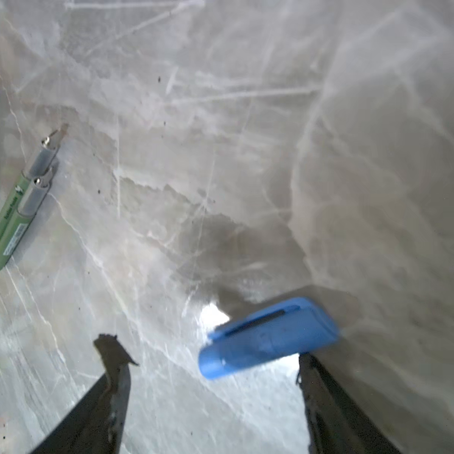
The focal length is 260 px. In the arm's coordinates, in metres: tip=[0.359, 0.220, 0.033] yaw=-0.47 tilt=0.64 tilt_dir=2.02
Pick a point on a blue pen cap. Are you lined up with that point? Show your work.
Blue pen cap: at (270, 337)
Spot straight below the gripper: (218, 361)
Gap right in the picture ≈ 0.020 m
Gap up in the picture ≈ 0.012 m
Picture right, in the arm's axes = (cos(yaw), sin(yaw)) = (cos(-0.47), sin(-0.47)) = (0.892, -0.453)
Picture up, in the arm's axes = (-sin(yaw), cos(yaw)) = (0.453, 0.892)
Move = gap right × picture right + gap up × picture up = 0.020 × (0.892, -0.453) + 0.012 × (0.453, 0.892) = (0.023, 0.002) m
New position = tip + move = (0.359, 0.220) + (0.023, 0.002) = (0.382, 0.222) m
Length of the move = √(0.023² + 0.002²) = 0.023 m
Lined up (within 0.02 m)? 0.023 ≥ 0.02, so no
